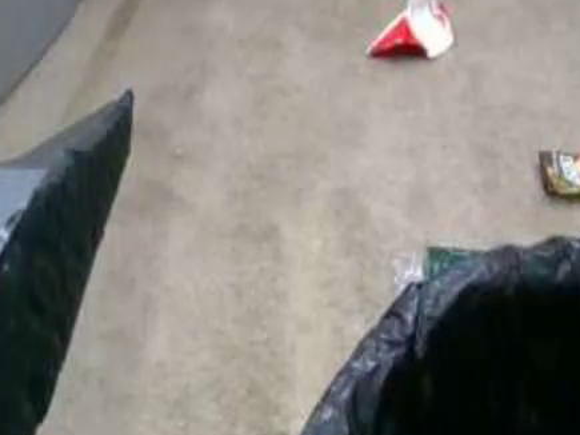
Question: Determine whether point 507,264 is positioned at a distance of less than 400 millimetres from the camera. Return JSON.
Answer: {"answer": true}

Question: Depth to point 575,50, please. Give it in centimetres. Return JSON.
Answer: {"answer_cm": 99.6}

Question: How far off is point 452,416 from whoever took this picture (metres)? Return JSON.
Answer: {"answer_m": 0.263}

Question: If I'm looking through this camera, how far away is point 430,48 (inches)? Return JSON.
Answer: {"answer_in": 40.3}

